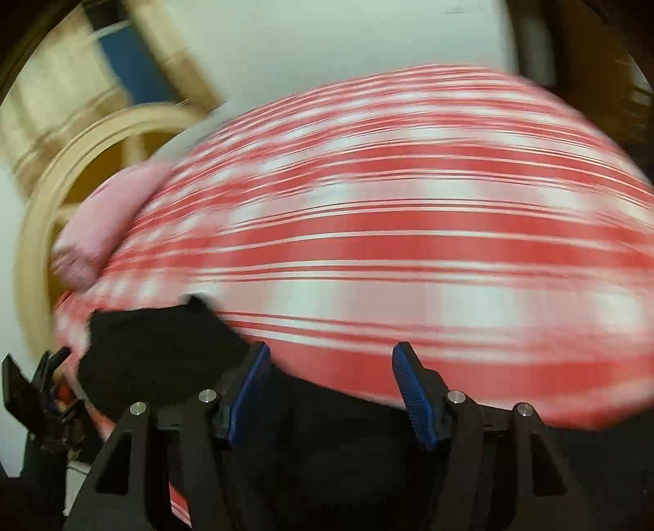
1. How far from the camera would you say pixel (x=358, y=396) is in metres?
0.166 metres
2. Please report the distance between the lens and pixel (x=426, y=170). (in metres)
0.289 metres
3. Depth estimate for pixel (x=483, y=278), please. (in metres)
0.182 metres
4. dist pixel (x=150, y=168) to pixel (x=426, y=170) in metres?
1.041 metres
